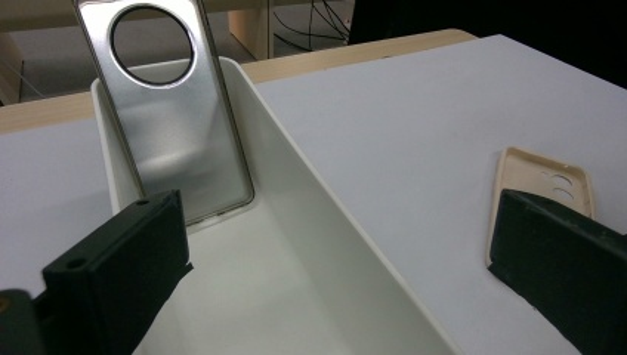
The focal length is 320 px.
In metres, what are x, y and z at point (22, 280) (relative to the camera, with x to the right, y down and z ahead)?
(-0.189, 0.067, 0.208)

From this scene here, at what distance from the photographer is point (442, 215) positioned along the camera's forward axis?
27.7 centimetres

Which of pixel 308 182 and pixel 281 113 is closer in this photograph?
pixel 308 182

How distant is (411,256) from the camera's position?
0.245 m

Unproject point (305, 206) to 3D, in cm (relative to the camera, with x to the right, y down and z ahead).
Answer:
(-0.5, 1.7, 18.8)

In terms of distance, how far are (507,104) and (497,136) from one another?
0.284ft

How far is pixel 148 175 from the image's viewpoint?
22.7cm

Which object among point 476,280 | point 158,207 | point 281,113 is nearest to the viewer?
point 158,207

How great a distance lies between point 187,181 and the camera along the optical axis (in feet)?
0.788

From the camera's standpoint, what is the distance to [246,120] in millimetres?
245

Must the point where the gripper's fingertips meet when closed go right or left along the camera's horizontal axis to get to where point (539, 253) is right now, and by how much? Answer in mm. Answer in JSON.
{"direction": "right", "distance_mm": 45}

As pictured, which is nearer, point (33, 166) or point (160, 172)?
point (160, 172)

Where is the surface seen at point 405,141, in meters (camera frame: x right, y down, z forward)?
(0.101, -0.040, 0.349)

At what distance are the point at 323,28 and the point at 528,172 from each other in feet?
7.065

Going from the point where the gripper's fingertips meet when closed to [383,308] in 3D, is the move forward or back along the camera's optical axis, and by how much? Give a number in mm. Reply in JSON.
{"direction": "forward", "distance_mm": 28}

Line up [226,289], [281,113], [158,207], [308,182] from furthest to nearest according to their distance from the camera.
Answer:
[281,113] > [226,289] > [308,182] > [158,207]

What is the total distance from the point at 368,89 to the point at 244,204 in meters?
0.247

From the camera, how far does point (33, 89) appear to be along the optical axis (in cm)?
150.2

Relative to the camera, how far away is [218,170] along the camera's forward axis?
0.819ft

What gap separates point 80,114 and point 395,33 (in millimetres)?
1398

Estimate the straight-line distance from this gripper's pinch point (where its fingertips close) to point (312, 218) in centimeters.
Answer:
7.1

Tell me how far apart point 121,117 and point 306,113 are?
201 mm

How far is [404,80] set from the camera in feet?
1.468

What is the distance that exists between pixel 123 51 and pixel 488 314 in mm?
2219

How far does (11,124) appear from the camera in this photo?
35.1 centimetres

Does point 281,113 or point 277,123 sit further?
point 281,113

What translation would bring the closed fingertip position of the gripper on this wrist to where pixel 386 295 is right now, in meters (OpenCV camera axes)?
(0.021, 0.042, 0.022)
